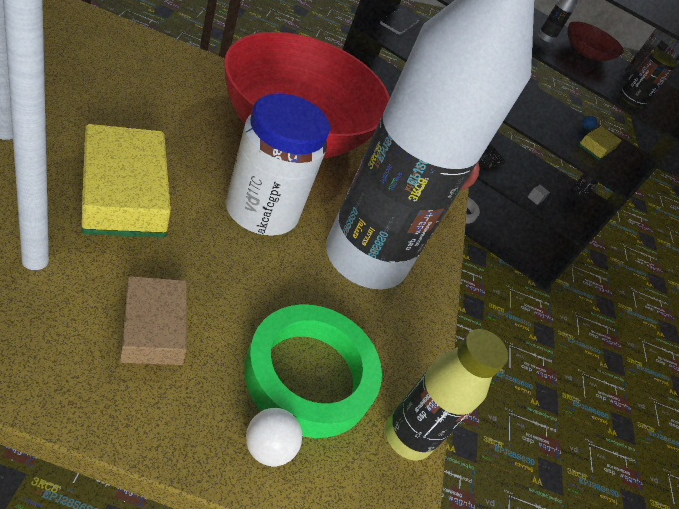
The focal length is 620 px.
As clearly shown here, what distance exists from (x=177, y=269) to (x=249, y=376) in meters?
0.124

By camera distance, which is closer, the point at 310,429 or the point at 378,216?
the point at 310,429

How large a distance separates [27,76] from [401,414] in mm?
343

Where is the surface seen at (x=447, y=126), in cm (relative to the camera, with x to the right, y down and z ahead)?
(7.9, -9.4, 45.9)

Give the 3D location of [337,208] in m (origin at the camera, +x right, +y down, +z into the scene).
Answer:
(-0.002, -0.049, 0.654)

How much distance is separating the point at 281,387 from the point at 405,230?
173 mm

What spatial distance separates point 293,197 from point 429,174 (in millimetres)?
132

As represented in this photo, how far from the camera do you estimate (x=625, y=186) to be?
1.644m

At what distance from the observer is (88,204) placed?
504 mm

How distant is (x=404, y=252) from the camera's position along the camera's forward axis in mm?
559

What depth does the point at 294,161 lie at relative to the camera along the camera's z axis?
524 millimetres

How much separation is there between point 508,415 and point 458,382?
118.6 centimetres

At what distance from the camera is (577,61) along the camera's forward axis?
1606mm

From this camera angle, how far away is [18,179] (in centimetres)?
42.0

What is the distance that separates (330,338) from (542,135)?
4.411ft

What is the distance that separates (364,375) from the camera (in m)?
0.493

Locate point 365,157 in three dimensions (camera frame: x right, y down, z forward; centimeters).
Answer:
(2.2, -8.4, 53.3)

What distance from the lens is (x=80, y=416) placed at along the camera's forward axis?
42.2cm

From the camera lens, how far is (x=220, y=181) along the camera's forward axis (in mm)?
624
